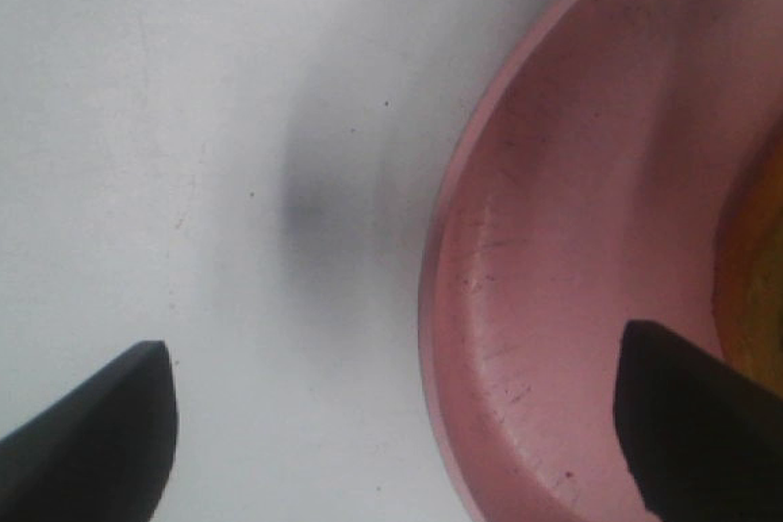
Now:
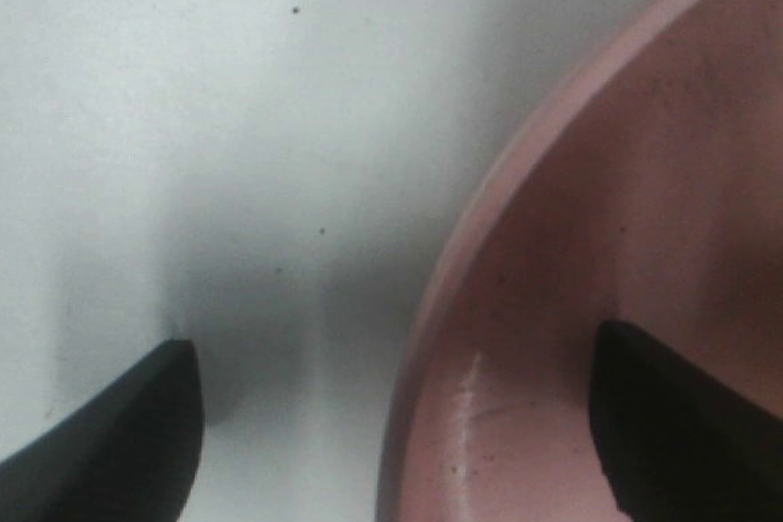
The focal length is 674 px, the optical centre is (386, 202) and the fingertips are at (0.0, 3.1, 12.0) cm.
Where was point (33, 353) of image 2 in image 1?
[174, 178]
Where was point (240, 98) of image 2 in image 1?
[338, 1]
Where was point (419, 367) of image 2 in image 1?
[444, 213]
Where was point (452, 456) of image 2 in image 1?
[466, 271]
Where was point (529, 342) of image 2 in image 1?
[524, 192]
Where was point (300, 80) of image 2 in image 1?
out of view
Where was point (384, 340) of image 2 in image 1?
[423, 187]
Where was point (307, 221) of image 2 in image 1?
[376, 95]
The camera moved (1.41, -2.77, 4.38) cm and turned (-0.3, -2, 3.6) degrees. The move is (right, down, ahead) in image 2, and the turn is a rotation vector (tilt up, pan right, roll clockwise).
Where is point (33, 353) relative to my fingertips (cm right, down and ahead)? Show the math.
In image 1: (174, 178)
Lens distortion: small
Corrected for the turn = (174, 178) rotated by (0.3, 2, -3.6) degrees = (198, 187)
Disparity in y = 187 − 353 = -166 px
Pixels from centre = 187 − 202 = -15 px
Depth = (focal length × move down − pixels from centre × move ahead) ÷ disparity = (674 × (-2.77) − (-15) × 4.38) ÷ (-166) = (-1866.98 − (-65.7)) ÷ (-166) = -1801.28 ÷ (-166) = 10.9 cm
Right of the camera = (x − centre x) × depth ÷ focal length = (33 − 386) × 10.9 ÷ 674 = -5.7 cm
Down from the camera = (y − centre y) × depth ÷ focal length = (353 − 202) × 10.9 ÷ 674 = 2.4 cm
From the fingertips = (right, down, depth) − fingertips = (-5.7, 2.4, 10.9) − (0.0, 3.1, 12.0) = (-5.7, -0.7, -1.1) cm
If I closed now, would that point be between the fingertips? no
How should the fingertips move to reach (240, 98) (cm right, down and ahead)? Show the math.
In image 1: (338, 1)
Lens distortion: small
Corrected for the turn = (338, 1) rotated by (0.3, 2, -3.6) degrees = (349, 0)
Disparity in x = 349 − 240 = 109 px
Pixels from centre = 349 − 386 = -37 px
Depth = (focal length × move right − pixels from centre × move ahead) ÷ disparity = (674 × 1.41 − (-37) × 4.38) ÷ 109 = (950.34 − (-162.06)) ÷ 109 = 1112.4 ÷ 109 = 10.2 cm
Right of the camera = (x − centre x) × depth ÷ focal length = (240 − 386) × 10.2 ÷ 674 = -2.2 cm
Down from the camera = (y − centre y) × depth ÷ focal length = (98 − 202) × 10.2 ÷ 674 = -1.6 cm
From the fingertips = (right, down, depth) − fingertips = (-2.2, -1.6, 10.2) − (0.0, 3.1, 12.0) = (-2.2, -4.7, -1.8) cm
If I closed now, would that point be between the fingertips? no
